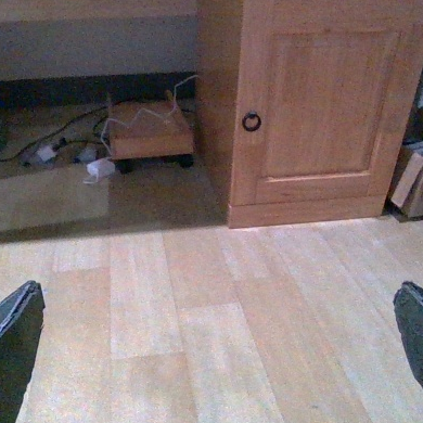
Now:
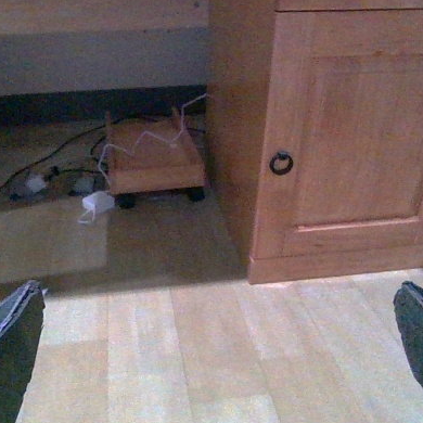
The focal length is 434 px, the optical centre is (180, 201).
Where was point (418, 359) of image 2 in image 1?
on the gripper
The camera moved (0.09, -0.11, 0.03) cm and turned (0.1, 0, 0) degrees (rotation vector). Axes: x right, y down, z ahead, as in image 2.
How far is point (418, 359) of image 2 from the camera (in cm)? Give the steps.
Same point in image 1: it moves with the camera, so can't triangulate
Estimated depth ≈ 9.1 cm
